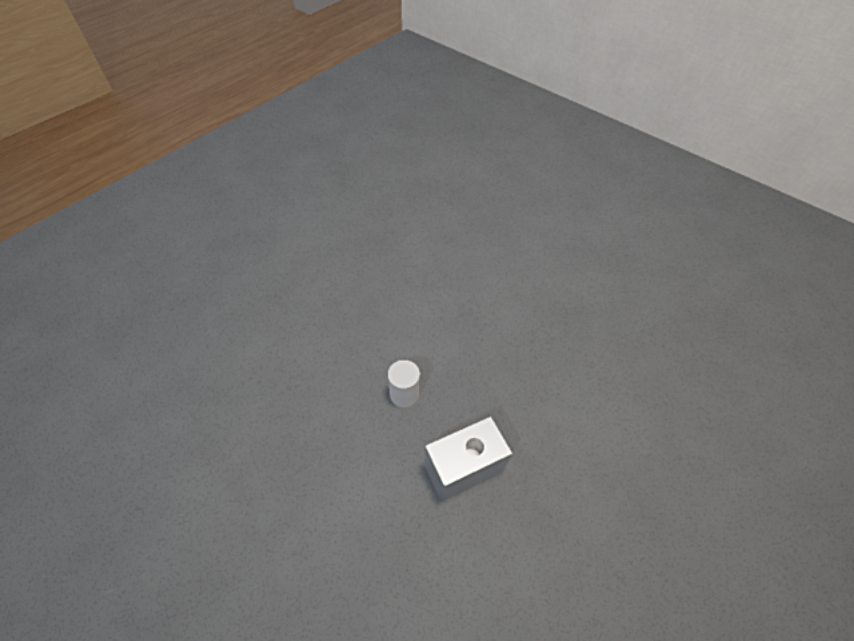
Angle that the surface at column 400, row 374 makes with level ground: 0°
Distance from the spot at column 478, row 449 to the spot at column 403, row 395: 9 centimetres
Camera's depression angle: 55°
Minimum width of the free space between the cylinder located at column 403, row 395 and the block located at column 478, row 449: 6 centimetres
